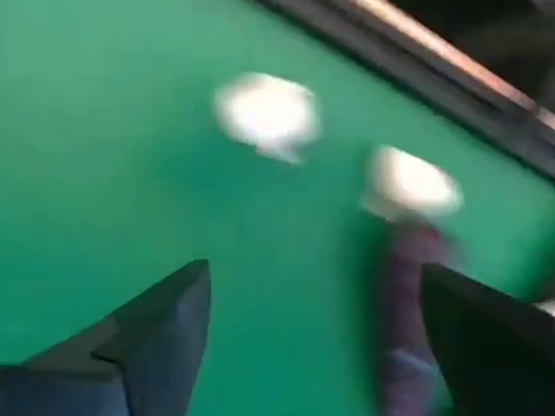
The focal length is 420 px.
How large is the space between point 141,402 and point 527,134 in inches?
8.74

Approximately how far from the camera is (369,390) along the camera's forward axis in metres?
0.258

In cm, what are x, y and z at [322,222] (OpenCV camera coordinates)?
(2.5, 0.8, 22.9)

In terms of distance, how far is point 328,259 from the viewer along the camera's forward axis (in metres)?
0.234

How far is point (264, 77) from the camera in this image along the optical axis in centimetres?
20.7

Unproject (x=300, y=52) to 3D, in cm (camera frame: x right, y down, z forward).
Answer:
(1.1, -7.6, 20.6)

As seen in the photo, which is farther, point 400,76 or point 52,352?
point 400,76

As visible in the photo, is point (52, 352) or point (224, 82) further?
point (224, 82)

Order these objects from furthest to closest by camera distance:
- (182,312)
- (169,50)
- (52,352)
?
(169,50) → (182,312) → (52,352)

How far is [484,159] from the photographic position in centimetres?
23.1

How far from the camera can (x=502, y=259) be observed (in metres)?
0.249

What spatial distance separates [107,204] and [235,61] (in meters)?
0.095

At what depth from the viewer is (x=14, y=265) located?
212 mm

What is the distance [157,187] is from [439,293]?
0.156 metres

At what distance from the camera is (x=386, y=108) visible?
21.8 cm

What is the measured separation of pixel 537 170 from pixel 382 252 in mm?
100

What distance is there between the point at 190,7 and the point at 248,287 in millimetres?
144

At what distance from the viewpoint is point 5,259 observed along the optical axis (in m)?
0.211

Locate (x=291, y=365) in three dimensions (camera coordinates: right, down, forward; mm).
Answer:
(8, 92, 247)

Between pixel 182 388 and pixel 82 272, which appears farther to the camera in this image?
pixel 82 272

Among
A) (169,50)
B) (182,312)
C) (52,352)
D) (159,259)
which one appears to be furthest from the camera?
(159,259)

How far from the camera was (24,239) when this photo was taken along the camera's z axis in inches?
8.25

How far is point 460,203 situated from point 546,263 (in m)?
0.072
